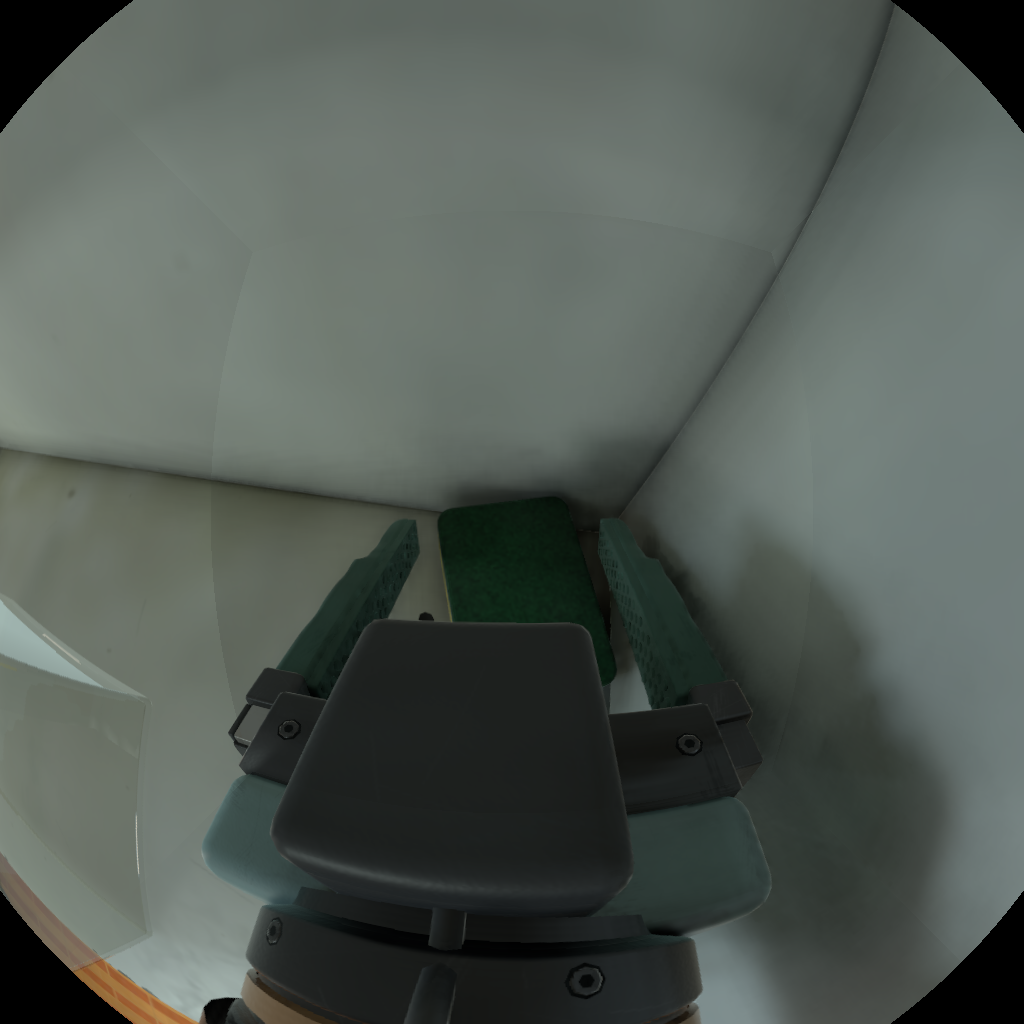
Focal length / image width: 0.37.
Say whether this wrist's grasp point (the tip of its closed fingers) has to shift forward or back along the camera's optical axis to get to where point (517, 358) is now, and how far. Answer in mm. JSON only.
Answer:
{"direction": "back", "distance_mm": 46}

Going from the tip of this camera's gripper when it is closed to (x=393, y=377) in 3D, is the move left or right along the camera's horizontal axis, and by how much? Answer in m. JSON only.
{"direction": "left", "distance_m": 0.042}

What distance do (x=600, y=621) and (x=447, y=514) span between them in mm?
85

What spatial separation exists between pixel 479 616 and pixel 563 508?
0.222 ft

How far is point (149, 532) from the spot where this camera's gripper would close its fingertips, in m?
0.24

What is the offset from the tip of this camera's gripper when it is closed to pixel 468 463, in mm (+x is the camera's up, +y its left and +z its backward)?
(33, 18, -7)

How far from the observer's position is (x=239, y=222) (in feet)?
0.24

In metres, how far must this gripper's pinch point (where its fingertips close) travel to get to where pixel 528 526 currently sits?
0.01

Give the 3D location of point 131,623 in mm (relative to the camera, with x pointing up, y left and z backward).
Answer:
(-68, 232, -144)

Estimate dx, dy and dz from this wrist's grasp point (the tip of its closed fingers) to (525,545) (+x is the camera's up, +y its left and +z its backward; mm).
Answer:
(-5, -8, -6)

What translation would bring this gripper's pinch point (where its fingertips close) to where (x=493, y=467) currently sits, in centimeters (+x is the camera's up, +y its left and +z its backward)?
(3.1, 0.7, -0.9)

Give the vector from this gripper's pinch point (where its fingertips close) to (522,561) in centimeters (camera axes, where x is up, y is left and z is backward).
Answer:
(-1.1, -0.6, -0.2)

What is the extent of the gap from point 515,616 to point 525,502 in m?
0.06

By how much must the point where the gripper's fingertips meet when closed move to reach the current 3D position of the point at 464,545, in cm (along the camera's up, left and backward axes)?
(-0.4, 1.9, -0.2)

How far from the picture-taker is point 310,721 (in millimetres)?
54

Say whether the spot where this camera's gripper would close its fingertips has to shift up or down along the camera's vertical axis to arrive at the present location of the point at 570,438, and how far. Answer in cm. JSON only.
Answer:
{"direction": "up", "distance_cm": 4.1}

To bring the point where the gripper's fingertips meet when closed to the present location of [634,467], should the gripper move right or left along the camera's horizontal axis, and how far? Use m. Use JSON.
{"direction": "right", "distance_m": 0.058}

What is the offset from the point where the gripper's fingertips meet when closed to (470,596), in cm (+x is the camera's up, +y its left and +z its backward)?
(-2.5, 1.6, 0.9)

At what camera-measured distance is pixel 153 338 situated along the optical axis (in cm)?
10.4

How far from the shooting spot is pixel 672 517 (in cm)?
14.2
